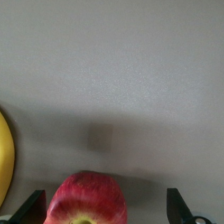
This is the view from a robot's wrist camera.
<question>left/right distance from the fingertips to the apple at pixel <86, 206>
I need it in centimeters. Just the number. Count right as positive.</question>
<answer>-1.7</answer>
